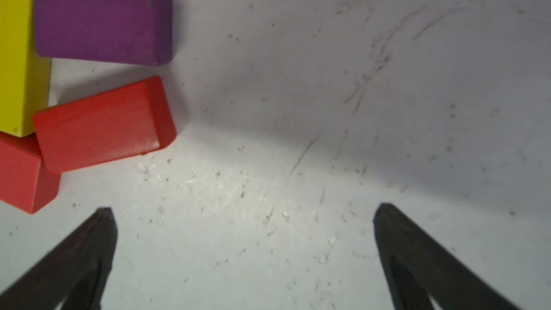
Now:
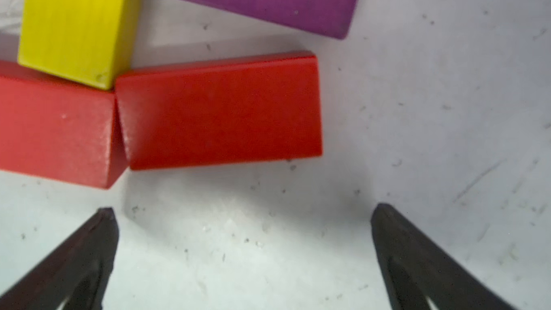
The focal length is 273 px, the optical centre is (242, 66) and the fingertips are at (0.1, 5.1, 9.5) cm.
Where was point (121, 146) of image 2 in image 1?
[44, 165]
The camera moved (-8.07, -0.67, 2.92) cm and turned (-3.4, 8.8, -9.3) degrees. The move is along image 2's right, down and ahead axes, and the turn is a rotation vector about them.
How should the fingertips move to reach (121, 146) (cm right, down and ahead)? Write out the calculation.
Match in image 1: (44, 165)
Lens distortion: small
With the camera's turn undone = (44, 165) rotated by (3.4, -8.8, 9.3) degrees = (-39, 119)
Parallax in x = -39 - 121 = -160 px
Pixels from centre = -39 - 242 = -281 px
Depth = (focal length · move right - pixels from centre · move ahead) / parallax = (273 · (-8.07) - (-281) · 2.92) / (-160) = (-2203.11 - (-820.52)) / (-160) = -1382.59 / (-160) = 8.6 cm
Right of the camera = (x - centre x) · depth / focal length = (121 - 242) · 8.6 / 273 = -3.8 cm
Down from the camera = (y - centre y) · depth / focal length = (146 - 66) · 8.6 / 273 = 2.5 cm
From the fingertips = (right, down, depth) - fingertips = (-3.8, 2.5, 8.6) - (0.1, 5.1, 9.5) = (-3.9, -2.6, -0.9) cm
Between the fingers? no
